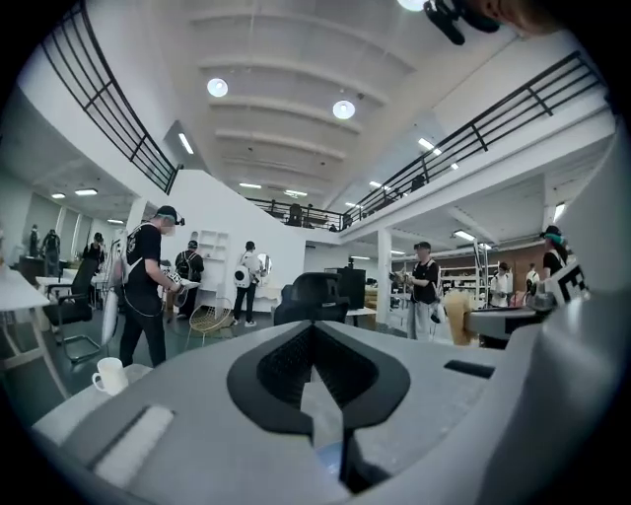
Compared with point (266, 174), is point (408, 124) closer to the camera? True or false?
true
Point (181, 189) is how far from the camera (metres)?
2.85 m
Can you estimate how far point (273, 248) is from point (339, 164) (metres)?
4.61 m
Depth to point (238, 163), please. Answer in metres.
5.32 m
